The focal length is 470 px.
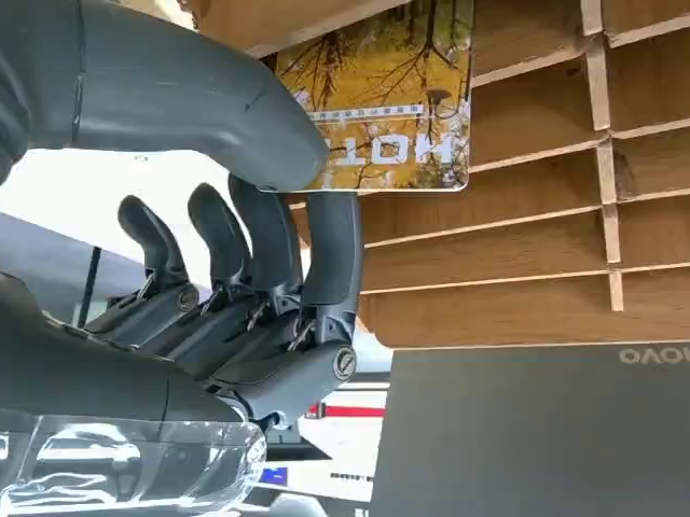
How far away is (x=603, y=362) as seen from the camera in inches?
10.70

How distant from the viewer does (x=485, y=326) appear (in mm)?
185

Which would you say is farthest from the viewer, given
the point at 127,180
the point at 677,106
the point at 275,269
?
the point at 127,180

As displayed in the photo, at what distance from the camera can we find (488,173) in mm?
153

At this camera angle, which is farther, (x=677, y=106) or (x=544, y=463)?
(x=544, y=463)

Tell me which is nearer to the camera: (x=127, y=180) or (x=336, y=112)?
(x=336, y=112)

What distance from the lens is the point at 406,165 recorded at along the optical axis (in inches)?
4.50

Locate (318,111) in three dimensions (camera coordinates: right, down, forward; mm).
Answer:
(-7, -40, 125)

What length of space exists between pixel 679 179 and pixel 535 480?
188 mm

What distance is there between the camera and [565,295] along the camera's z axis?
175 mm

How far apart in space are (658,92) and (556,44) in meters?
0.030

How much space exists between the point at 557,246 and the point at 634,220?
23mm

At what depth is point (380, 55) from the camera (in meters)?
0.120

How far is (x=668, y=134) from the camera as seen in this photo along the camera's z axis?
131 millimetres

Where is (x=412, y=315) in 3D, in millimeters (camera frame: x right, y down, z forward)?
(28, 24, 199)

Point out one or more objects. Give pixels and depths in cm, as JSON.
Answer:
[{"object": "yellow autumn-print card", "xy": [388, 102], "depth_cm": 11.7}]

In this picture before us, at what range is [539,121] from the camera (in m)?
0.127

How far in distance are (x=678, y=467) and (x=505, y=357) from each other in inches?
3.77
